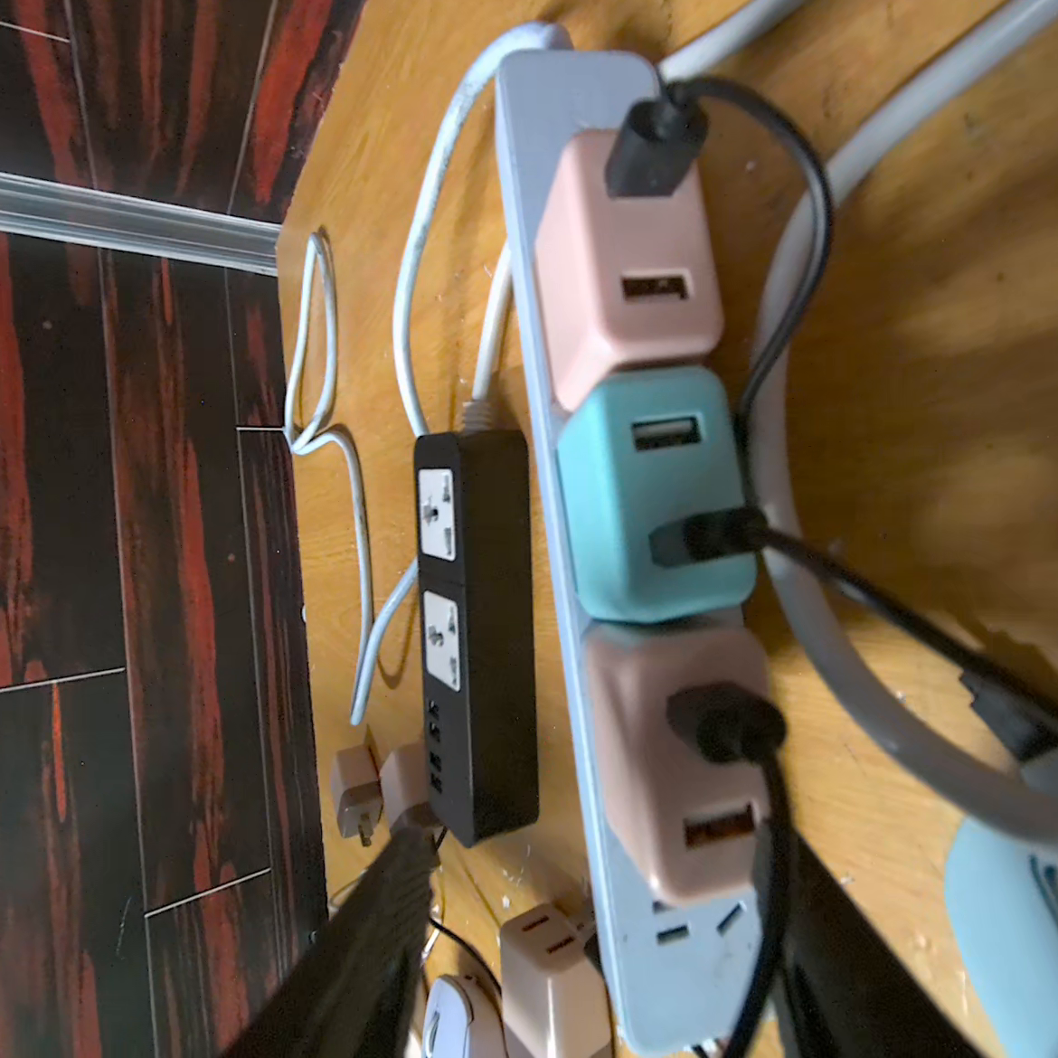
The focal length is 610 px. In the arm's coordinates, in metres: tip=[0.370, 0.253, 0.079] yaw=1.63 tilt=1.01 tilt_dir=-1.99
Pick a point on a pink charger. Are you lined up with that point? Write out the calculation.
Pink charger: at (675, 800)
Going straight down, the gripper lands at: (638, 848)
Error right in the image ≈ 0.006 m
Error up in the image ≈ 0.010 m
Image right, in the arm's axes = (cos(yaw), sin(yaw)) = (cos(1.63), sin(1.63)) = (-0.059, 0.998)
Image up, in the arm's axes = (-sin(yaw), cos(yaw)) = (-0.998, -0.059)
Move = error right × image right + error up × image up = 0.006 × (-0.059, 0.998) + 0.010 × (-0.998, -0.059) = (-0.010, 0.005) m
Goal = tip + move = (0.370, 0.253) + (-0.010, 0.005) = (0.360, 0.258) m
Length of the move = √((-0.010)² + 0.005²) = 0.011 m
Lined up (within 0.02 m)? 0.011 < 0.02, so yes
